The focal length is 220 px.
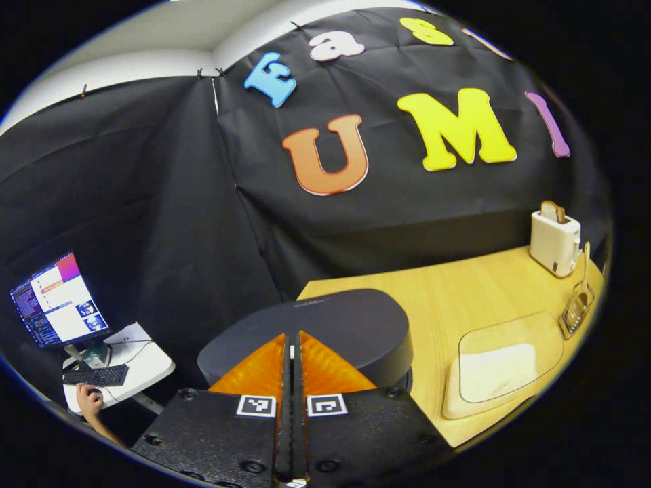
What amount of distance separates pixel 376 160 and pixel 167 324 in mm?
1072

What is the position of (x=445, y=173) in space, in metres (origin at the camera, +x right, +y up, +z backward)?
(0.396, 0.254, -0.589)

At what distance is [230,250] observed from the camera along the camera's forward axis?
2.929 ft

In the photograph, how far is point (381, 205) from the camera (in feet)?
2.363

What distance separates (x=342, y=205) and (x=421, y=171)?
0.322 metres

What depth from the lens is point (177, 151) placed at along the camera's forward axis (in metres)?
0.701

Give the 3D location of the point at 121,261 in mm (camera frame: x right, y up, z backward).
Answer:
(-744, -72, -525)

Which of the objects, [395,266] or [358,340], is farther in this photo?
[395,266]

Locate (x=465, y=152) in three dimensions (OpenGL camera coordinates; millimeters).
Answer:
(459, 326, -519)

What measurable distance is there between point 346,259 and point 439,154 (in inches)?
22.31

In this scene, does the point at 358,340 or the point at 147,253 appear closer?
the point at 358,340

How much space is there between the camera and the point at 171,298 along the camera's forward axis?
0.671m

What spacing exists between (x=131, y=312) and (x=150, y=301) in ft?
0.353

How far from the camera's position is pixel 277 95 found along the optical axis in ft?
2.440

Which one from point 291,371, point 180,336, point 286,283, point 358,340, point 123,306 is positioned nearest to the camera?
point 291,371

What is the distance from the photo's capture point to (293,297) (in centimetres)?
99.8

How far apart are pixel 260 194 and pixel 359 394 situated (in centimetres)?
93.5

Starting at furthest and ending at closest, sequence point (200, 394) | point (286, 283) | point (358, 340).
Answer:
point (286, 283) → point (358, 340) → point (200, 394)

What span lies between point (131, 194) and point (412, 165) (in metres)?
1.036

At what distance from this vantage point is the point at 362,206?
751 millimetres

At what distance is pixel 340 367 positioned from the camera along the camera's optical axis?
3.85 inches

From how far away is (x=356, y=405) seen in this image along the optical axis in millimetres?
59

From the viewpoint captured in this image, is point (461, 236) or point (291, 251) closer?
point (461, 236)
